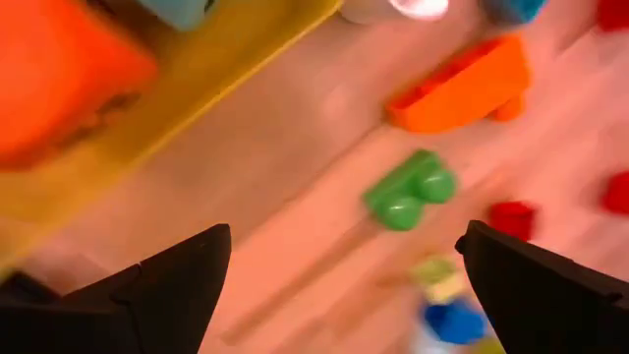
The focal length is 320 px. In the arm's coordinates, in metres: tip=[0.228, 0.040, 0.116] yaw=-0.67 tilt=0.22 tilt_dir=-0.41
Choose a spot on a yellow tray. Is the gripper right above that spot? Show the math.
Yellow tray: pixel (205, 80)
Going straight down, the gripper lands at: (293, 155)
Gap right in the image ~ -0.056 m
Gap up in the image ~ 0.053 m
Image right, in the arm's axes = (cos(yaw), sin(yaw)) = (cos(-0.67), sin(-0.67)) = (0.784, -0.621)
Image up, in the arm's axes = (-sin(yaw), cos(yaw)) = (0.621, 0.784)
Move = gap right * image right + gap up * image up = -0.056 * (0.784, -0.621) + 0.053 * (0.621, 0.784) = (-0.011, 0.076) m
New position = tip + move = (0.228, 0.040) + (-0.011, 0.076) = (0.217, 0.116) m
Distance to move = sqrt((-0.011)**2 + 0.076**2) = 0.077 m
Lined up (within 0.02 m)? 0.077 >= 0.02, so no
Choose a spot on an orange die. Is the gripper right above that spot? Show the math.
Orange die: pixel (59, 73)
Going straight down, the gripper lands at: (293, 155)
Gap right in the image ~ -0.099 m
Gap up in the image ~ 0.054 m
Image right, in the arm's axes = (cos(yaw), sin(yaw)) = (cos(-0.67), sin(-0.67)) = (0.784, -0.621)
Image up, in the arm's axes = (-sin(yaw), cos(yaw)) = (0.621, 0.784)
Move = gap right * image right + gap up * image up = -0.099 * (0.784, -0.621) + 0.054 * (0.621, 0.784) = (-0.044, 0.104) m
New position = tip + move = (0.228, 0.040) + (-0.044, 0.104) = (0.184, 0.144) m
Distance to move = sqrt((-0.044)**2 + 0.104**2) = 0.113 m
Lined up (within 0.02 m)? 0.113 >= 0.02, so no
